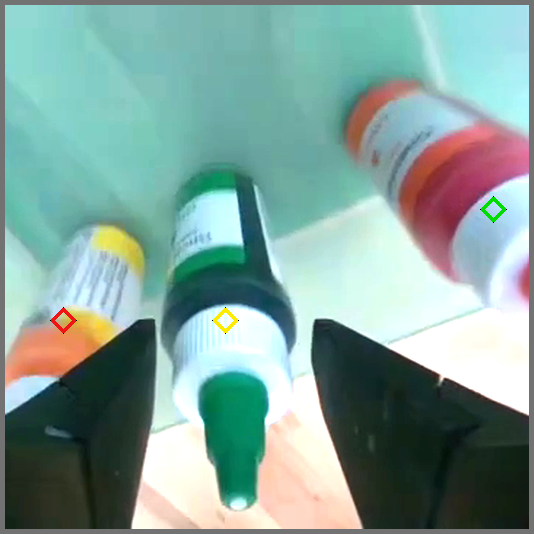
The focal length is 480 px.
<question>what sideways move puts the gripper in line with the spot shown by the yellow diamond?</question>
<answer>Left: 0.5 centimeters</answer>
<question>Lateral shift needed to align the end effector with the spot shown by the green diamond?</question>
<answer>Right: 4.5 centimeters</answer>
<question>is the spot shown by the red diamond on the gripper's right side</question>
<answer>Nope</answer>
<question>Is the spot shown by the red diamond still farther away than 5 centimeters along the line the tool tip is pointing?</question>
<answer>Nope</answer>
